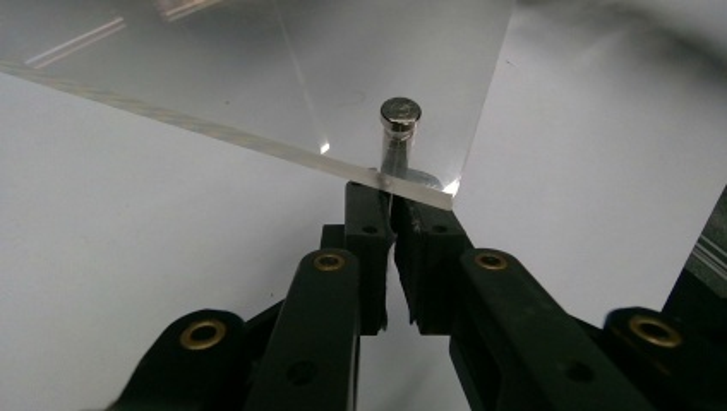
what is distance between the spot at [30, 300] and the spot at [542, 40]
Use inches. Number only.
10.7
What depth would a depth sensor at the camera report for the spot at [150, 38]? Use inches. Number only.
6.7
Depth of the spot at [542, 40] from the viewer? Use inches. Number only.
8.9
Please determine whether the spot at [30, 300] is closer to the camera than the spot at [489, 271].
No.
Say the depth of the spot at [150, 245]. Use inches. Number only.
4.7
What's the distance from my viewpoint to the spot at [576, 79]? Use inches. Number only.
8.3
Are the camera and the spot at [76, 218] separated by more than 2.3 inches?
Yes.
